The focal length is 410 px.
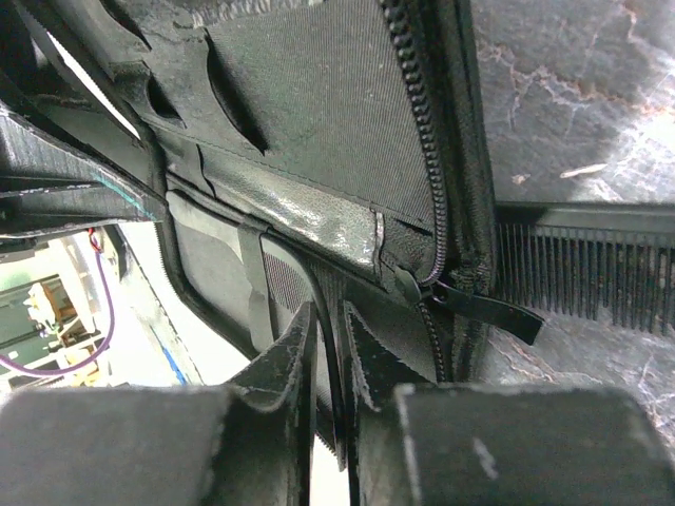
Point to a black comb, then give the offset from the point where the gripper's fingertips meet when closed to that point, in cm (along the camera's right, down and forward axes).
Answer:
[591,279], offset (5.7, -1.5, -6.0)

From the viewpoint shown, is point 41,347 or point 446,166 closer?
point 446,166

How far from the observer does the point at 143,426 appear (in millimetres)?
33

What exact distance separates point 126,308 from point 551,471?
59.5 centimetres

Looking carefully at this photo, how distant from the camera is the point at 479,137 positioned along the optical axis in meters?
0.08

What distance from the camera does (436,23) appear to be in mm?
75

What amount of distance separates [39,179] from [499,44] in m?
0.21

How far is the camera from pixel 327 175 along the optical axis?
0.407 ft

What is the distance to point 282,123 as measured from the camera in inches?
4.98

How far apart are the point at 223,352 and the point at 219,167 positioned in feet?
0.53

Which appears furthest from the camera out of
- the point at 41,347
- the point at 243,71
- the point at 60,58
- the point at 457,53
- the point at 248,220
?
the point at 41,347

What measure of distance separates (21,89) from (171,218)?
0.325 feet

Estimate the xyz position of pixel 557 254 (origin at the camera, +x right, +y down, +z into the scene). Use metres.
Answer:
(0.050, 0.000, 0.092)

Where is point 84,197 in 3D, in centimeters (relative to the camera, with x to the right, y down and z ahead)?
(-12.7, -2.9, 20.8)

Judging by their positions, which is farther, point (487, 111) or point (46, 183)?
point (46, 183)

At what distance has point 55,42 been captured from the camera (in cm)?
20.6

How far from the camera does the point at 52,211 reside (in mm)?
208

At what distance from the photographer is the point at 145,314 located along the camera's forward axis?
1.505ft
